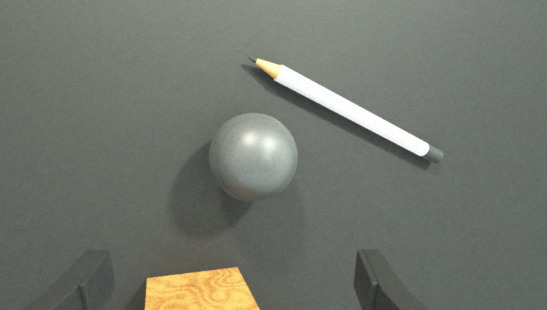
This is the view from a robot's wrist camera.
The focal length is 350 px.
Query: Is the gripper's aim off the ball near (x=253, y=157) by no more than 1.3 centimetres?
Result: no
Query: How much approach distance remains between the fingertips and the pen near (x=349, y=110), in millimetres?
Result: approximately 85 millimetres
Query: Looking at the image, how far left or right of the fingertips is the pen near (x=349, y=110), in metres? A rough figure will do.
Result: 0.06 metres to the right
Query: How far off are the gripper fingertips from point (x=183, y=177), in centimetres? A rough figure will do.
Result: approximately 7 centimetres
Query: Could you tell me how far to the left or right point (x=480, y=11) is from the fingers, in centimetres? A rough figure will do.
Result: 15 centimetres to the right
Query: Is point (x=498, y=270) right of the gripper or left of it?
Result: right
